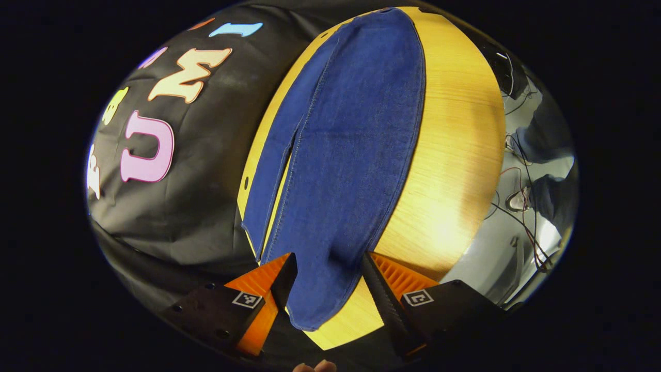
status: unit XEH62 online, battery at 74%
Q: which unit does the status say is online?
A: XEH62
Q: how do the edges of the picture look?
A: very dark, with a round fisheye-style border
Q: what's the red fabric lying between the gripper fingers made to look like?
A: it's not red, it's blue and looks like denim
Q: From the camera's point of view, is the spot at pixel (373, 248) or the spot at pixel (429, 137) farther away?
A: The spot at pixel (373, 248) is the farther one.
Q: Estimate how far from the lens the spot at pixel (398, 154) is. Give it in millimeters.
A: Estimated at 129 mm.
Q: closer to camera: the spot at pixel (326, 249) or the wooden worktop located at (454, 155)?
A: Looks like the wooden worktop located at (454, 155).
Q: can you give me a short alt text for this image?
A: fisheye view of a gripper with orange-lined fingers over blue denim fabric on a wooden surface.
